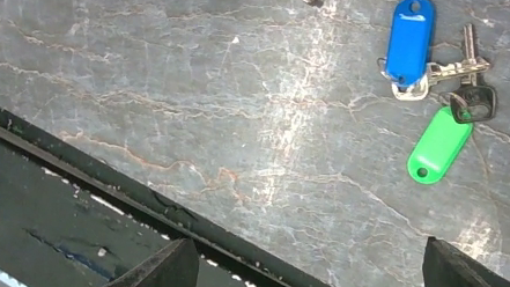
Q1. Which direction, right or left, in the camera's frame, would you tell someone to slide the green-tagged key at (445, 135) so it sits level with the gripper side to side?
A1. left

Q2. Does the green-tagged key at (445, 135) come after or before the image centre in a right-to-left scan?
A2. before

